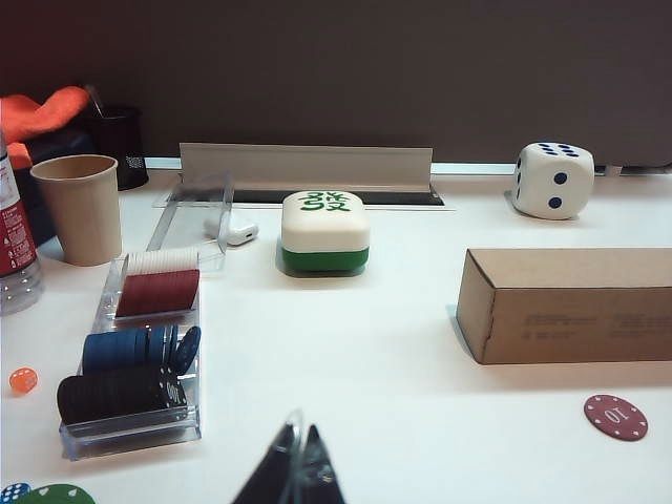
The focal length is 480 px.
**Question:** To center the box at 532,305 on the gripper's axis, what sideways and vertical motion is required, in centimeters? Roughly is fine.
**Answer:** To center the box at 532,305 on the tool axis, the gripper moves 14 cm right and 12 cm down.

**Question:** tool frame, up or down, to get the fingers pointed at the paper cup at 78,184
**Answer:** It's down.

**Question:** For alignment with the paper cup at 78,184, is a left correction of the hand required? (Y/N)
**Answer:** Y

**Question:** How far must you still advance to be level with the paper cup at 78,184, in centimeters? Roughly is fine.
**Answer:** 34 cm forward.

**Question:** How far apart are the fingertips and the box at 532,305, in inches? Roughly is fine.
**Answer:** Roughly 11 in.

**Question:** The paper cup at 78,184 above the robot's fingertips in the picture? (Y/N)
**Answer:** Y.

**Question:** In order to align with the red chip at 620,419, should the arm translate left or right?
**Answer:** From what I can see, right.

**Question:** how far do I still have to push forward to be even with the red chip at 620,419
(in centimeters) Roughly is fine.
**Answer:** About 16 cm.

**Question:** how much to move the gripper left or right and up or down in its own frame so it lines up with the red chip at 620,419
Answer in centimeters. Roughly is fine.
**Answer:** Move the gripper 19 cm right and 17 cm down.

